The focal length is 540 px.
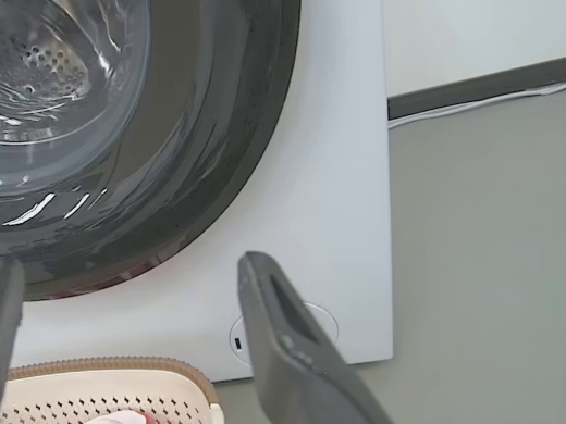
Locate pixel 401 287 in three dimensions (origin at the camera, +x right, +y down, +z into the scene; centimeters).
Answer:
(13.3, 9.0, 70.1)

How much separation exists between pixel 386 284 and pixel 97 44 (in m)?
0.33

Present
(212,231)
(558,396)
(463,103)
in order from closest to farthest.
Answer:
(212,231), (558,396), (463,103)

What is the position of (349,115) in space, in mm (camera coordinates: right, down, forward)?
(48, -70, 419)

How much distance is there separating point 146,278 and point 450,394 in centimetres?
31.8

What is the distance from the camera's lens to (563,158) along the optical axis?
33.99 inches

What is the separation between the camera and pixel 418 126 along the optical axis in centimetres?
94.9

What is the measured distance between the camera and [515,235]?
29.93 inches

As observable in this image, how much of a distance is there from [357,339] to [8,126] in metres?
0.39

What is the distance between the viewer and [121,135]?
1.233 ft

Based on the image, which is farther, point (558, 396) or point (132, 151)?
point (558, 396)

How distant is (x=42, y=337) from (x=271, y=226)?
26.6 centimetres

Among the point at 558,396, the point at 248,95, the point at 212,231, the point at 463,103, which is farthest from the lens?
the point at 463,103

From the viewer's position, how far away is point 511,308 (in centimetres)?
67.0

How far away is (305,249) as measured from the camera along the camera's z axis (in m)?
0.49

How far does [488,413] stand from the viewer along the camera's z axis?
572mm

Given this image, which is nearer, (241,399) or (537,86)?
(241,399)

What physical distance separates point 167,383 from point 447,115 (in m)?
0.70

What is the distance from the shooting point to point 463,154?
2.926ft

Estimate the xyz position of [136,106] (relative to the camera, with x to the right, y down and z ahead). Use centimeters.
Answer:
(-10.0, -7.4, 36.2)

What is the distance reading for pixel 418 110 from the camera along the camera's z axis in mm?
954

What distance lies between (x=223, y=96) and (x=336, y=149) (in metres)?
0.12

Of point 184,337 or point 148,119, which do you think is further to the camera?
point 184,337
